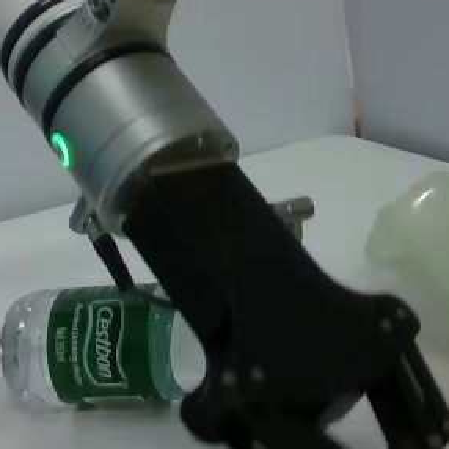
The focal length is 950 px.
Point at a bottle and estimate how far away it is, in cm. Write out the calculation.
Position in the image: (109, 344)
Opposite edges: (99, 288), (105, 403)
Apparent size = sqrt((105 - 99)^2 + (403 - 288)^2) = 115 px
Physical size ≈ 5.7 cm
Distance = focal length * physical size / apparent size = 950 * 5.7 / 115 = 47.1 cm
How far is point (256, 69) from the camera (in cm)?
93.4
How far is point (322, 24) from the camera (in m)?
0.944
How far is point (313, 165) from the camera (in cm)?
87.5
